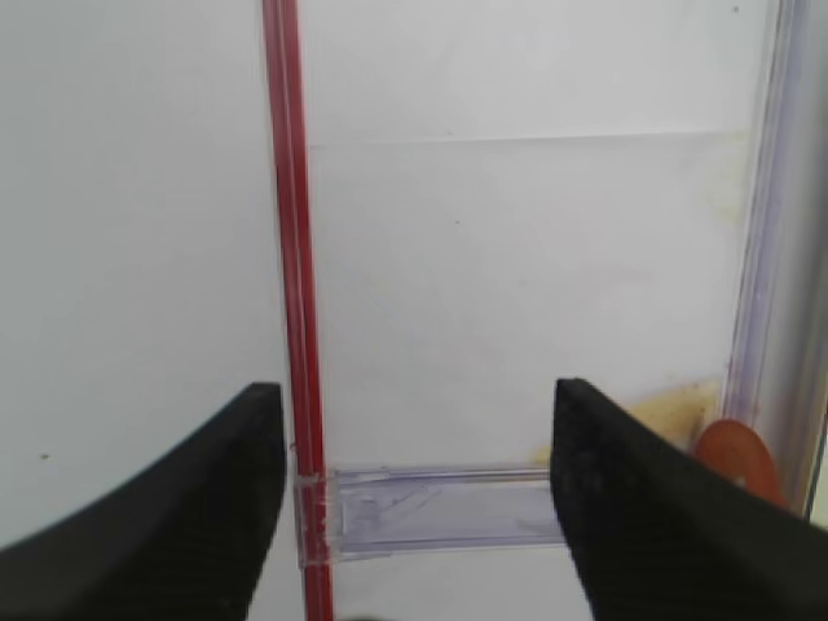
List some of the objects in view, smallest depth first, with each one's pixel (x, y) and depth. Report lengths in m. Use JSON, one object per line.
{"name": "red oval object", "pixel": [731, 449], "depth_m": 0.225}
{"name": "clear plastic strip", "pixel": [745, 371], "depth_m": 0.244}
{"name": "yellow object", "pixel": [677, 414], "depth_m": 0.248}
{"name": "clear plastic strip", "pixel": [379, 512], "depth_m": 0.255}

